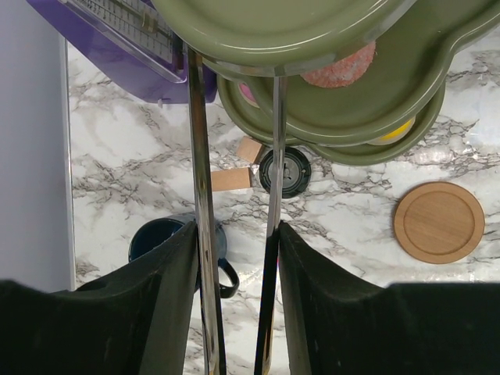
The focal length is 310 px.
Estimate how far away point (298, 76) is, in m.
0.222
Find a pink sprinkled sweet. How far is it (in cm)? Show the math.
Position in the image: (344, 72)
Endpoints: (313, 84), (372, 58)
Size in pixels = √((372 − 313)² + (84 − 58)²) = 64 px
True size ≈ 4.2 cm
Distance = focal length × true size ÷ size in pixels = 310 × 4.2 ÷ 64 = 20.3 cm
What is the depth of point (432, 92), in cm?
19.4
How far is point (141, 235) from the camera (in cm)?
32.4
